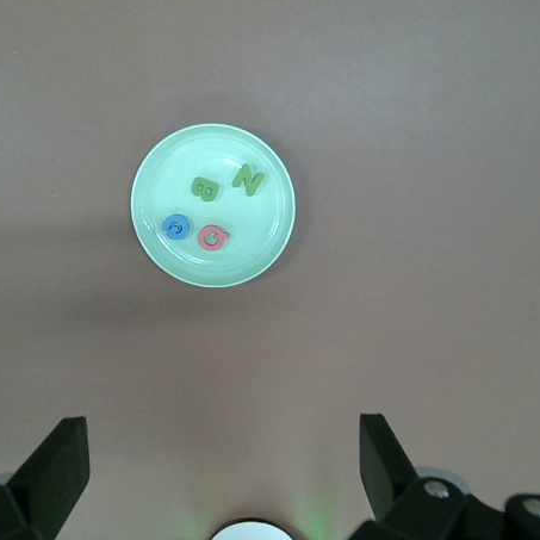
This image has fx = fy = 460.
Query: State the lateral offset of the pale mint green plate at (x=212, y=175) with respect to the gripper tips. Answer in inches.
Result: It's 1.4 in left.
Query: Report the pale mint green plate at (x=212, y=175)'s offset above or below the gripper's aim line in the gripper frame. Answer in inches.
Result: Move the gripper 4.3 in up.
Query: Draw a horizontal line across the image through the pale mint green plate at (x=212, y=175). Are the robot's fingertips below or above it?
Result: The robot's fingertips appear below the pale mint green plate at (x=212, y=175) in the image.
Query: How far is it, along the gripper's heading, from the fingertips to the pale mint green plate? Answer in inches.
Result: I'd say 16.5 in.
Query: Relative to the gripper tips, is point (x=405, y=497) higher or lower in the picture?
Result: In the picture, point (x=405, y=497) appears lower than the gripper tips.
